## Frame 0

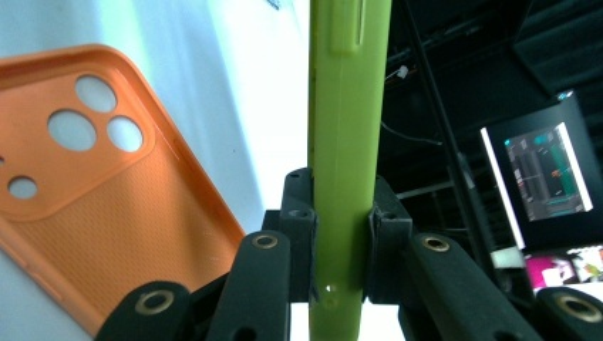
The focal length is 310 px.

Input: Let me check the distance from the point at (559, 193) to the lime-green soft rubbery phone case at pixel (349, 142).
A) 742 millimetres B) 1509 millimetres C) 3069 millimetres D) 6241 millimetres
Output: B
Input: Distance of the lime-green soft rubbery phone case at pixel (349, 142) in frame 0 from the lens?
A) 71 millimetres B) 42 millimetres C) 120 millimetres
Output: A
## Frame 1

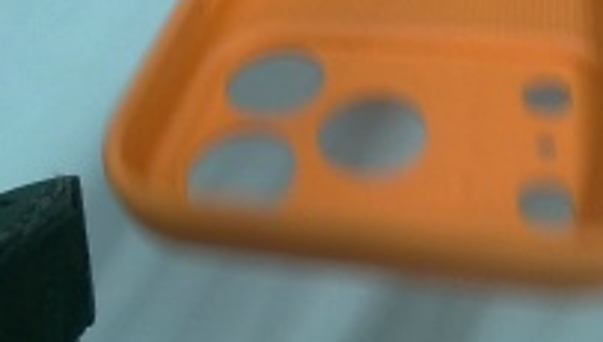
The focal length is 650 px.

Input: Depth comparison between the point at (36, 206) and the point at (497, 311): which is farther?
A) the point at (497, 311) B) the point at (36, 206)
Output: A
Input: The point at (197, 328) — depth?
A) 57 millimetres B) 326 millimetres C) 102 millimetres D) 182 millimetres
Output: D
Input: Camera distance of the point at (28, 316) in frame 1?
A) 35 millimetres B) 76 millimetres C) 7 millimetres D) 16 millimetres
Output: B
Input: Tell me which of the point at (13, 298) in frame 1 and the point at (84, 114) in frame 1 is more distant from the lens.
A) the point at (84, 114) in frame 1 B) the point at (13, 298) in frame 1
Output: A
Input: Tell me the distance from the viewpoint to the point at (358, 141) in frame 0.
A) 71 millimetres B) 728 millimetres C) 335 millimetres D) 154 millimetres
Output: A
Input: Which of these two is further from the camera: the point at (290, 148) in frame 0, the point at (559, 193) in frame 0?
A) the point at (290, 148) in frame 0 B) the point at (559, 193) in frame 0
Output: B
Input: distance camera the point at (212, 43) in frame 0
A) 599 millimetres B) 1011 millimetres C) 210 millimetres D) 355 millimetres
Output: C
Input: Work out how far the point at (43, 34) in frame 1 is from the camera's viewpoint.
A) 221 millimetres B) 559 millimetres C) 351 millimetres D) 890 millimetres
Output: A
